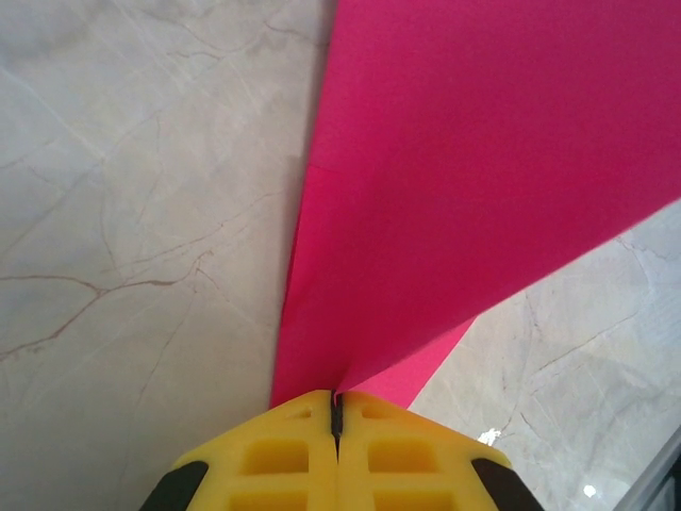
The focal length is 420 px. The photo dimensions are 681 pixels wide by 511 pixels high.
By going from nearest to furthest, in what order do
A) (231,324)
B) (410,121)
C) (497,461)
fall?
1. (497,461)
2. (231,324)
3. (410,121)

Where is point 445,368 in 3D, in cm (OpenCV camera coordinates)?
(3.3, 3.3, 12.3)

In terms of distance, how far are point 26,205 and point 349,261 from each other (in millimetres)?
60

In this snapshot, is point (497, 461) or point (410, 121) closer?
point (497, 461)

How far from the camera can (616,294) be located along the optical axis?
0.646 feet

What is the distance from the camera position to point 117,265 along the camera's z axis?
0.230 ft

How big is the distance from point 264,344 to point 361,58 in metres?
0.07

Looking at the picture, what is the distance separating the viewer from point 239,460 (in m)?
0.07

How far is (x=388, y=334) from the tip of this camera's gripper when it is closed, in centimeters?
2.1

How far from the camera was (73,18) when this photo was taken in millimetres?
65

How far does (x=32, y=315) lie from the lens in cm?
6.3

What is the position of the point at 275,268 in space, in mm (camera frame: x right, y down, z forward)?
(-12, 3, 88)

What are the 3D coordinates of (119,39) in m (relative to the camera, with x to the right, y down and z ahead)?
(-0.036, -0.036, 0.069)

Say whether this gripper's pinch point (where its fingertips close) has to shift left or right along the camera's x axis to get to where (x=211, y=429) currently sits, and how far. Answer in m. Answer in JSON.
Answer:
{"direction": "left", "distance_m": 0.025}

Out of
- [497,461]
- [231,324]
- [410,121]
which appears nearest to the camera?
[497,461]

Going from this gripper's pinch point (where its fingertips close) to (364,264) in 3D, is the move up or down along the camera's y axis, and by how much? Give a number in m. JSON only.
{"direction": "up", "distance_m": 0.033}

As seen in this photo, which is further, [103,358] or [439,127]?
[439,127]

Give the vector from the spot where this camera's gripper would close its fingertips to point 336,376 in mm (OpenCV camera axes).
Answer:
(0, -8, 1)

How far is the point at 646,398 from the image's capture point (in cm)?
22.7

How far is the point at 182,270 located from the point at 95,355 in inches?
0.78

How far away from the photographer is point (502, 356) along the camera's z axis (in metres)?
0.14

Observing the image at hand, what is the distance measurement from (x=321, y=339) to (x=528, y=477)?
0.383ft

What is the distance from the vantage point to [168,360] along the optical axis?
7.6 centimetres

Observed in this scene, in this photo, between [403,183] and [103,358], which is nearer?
[103,358]

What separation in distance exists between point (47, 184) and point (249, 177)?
3.4 cm

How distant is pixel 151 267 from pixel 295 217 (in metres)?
0.03

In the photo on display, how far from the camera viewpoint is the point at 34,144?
63 mm
